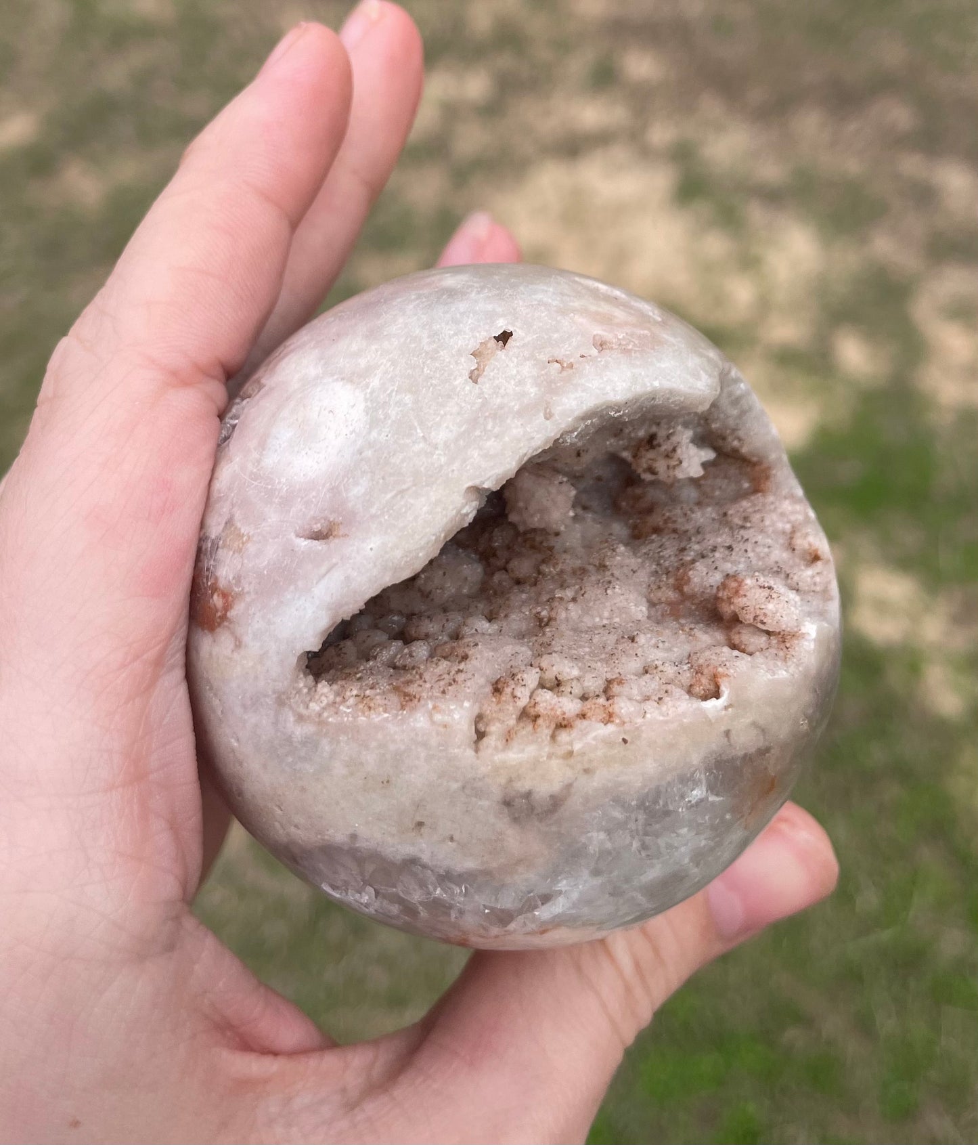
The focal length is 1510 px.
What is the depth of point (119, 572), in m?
0.177
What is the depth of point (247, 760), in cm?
17.9
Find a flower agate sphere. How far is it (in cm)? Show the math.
Position in the image: (505, 609)
Edges: (442, 270), (570, 939)
Apparent size = sqrt((570 - 442)^2 + (939 - 270)^2) = 681 px
Real size: about 8.0 cm
Depth = focal length * real size / apparent size = 1510 * 8.0 / 681 = 17.7 cm
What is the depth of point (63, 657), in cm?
17.7
